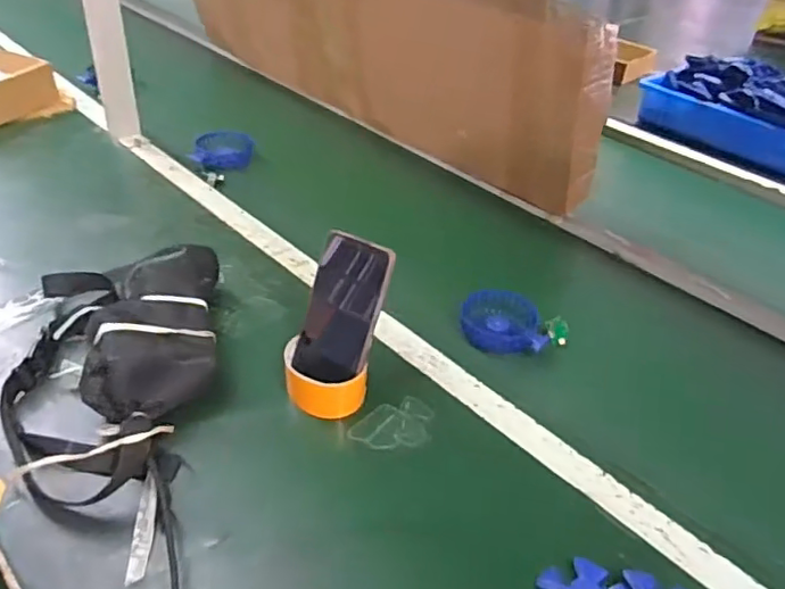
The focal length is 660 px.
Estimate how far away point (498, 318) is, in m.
0.758
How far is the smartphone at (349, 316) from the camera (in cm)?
65.0
